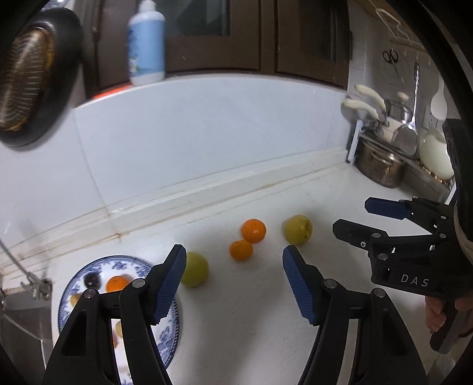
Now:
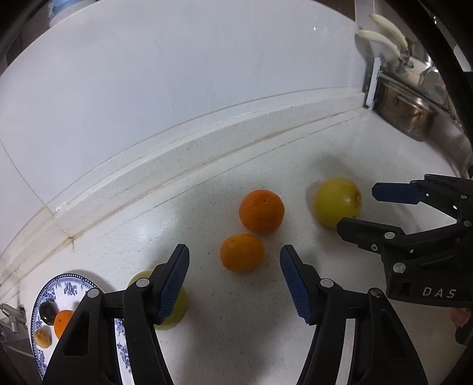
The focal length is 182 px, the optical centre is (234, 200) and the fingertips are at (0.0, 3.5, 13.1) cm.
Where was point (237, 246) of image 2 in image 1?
[238, 245]
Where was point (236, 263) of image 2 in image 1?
[238, 253]
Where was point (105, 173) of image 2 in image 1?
[157, 195]
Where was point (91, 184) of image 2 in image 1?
[145, 200]
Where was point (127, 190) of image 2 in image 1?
[170, 209]
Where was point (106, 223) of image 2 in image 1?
[150, 228]
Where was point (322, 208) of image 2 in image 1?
[288, 232]
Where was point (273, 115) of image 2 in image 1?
[269, 172]
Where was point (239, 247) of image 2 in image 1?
[239, 245]
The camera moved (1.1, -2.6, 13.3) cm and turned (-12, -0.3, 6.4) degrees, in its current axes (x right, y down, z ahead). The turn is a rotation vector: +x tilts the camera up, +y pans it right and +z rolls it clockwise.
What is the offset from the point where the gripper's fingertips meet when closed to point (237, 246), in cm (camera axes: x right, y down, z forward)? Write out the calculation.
Match in image 1: (238, 245)
Lens distortion: small
With the camera's turn undone = (238, 245) rotated by (12, 0.3, -6.4) degrees = (242, 205)
Shift in y = 205 - 246 = -41 px
Pixels from centre = 205 - 200 = 5 px
Depth = (focal length × move down - pixels from centre × move ahead) / shift = (182 × (-2.6) - 5 × 13.3) / (-41) = (-473.2 - 66.5) / (-41) = -539.7 / (-41) = 13.2 cm
Right of the camera = (x - centre x) × depth / focal length = (237 - 234) × 13.2 / 182 = 0.2 cm
Down from the camera = (y - centre y) × depth / focal length = (246 - 200) × 13.2 / 182 = 3.3 cm
Offset = (right, down, depth) - fingertips = (0.2, 3.3, 13.2) - (0.0, 3.5, 13.1) = (0.2, -0.2, 0.1) cm
Is that point where the fingertips would close? yes
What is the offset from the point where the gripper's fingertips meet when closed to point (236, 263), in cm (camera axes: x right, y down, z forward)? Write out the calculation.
Match in image 1: (238, 253)
Lens distortion: small
With the camera's turn undone = (238, 253) rotated by (12, 0.3, -6.4) degrees = (242, 213)
Shift in y = 213 - 263 = -50 px
Pixels from centre = 213 - 200 = 13 px
Depth = (focal length × move down - pixels from centre × move ahead) / shift = (182 × (-2.6) - 13 × 13.3) / (-50) = (-473.2 - 172.9) / (-50) = -646.1 / (-50) = 12.9 cm
Right of the camera = (x - centre x) × depth / focal length = (236 - 234) × 12.9 / 182 = 0.1 cm
Down from the camera = (y - centre y) × depth / focal length = (263 - 200) × 12.9 / 182 = 4.5 cm
Offset = (right, down, depth) - fingertips = (0.1, 4.5, 12.9) - (0.0, 3.5, 13.1) = (0.1, 1.0, -0.2) cm
Is that point where the fingertips would close? maybe
